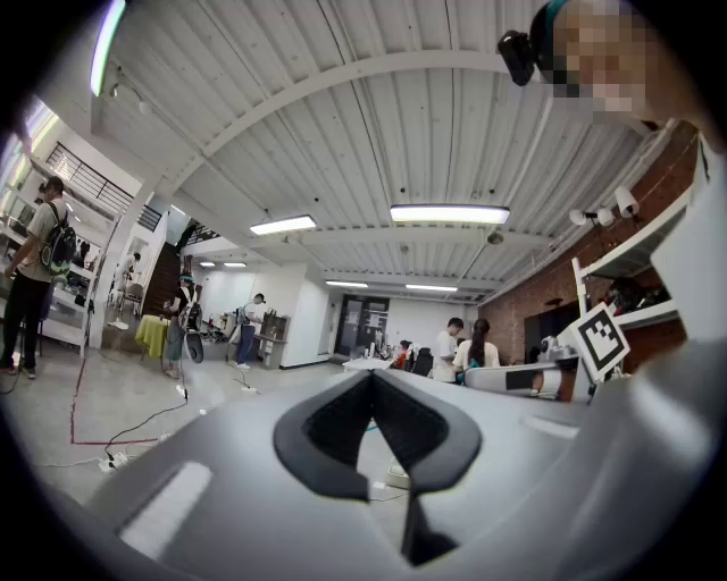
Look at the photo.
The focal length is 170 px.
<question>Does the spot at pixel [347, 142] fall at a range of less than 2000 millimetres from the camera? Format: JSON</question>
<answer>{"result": true}</answer>
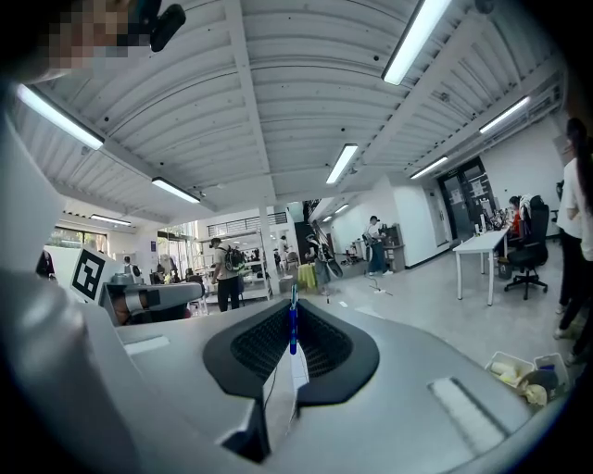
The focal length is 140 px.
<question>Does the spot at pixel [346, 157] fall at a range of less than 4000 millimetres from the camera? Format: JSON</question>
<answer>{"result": true}</answer>
